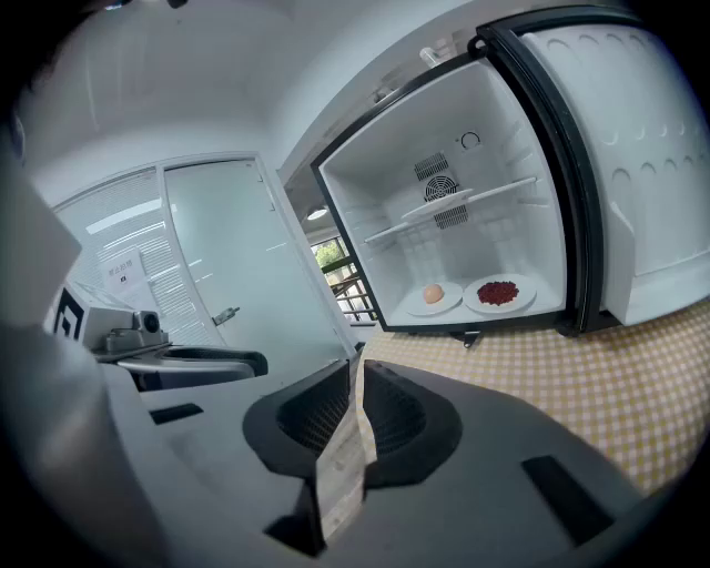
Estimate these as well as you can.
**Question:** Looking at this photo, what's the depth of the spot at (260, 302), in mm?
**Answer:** 1308 millimetres

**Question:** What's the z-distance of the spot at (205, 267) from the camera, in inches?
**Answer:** 40.7 inches

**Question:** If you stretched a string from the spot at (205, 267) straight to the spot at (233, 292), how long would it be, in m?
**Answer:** 0.291 metres

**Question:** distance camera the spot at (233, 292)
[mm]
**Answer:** 1166 millimetres

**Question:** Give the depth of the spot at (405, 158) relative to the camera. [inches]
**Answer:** 16.0 inches

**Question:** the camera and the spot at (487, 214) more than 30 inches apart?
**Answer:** no

